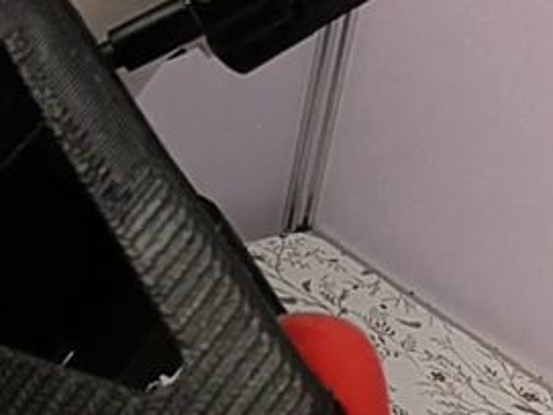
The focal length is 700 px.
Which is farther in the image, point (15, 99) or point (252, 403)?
point (15, 99)

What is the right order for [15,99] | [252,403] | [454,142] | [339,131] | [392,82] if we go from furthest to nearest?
[339,131], [392,82], [454,142], [15,99], [252,403]

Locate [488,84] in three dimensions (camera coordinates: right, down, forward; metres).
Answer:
(0.220, -0.126, 0.690)

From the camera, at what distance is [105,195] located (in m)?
0.074

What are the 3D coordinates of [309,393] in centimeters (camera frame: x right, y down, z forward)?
(0.3, 1.8, 6.5)

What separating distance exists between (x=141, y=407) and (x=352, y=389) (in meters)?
0.023

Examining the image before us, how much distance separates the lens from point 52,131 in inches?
3.06

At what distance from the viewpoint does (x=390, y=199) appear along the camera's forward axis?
816 millimetres

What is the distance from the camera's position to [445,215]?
75.4 cm

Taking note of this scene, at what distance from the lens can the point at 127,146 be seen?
0.248 ft

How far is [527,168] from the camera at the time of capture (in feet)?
2.183

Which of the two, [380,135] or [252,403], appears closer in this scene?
[252,403]

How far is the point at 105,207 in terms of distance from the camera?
74 mm

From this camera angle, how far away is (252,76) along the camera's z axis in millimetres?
819

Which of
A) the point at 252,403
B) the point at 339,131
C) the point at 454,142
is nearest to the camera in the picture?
the point at 252,403

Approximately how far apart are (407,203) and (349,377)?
29.07 inches

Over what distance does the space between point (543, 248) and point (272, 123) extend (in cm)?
37.2

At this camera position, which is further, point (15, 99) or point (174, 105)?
point (174, 105)

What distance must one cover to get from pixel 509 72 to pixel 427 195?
0.173 meters

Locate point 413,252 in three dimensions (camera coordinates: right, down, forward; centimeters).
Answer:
(15.8, 5.2, 79.6)

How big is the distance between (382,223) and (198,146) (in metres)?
0.238

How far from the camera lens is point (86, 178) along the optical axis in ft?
0.245

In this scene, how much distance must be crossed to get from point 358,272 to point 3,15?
2.447 feet
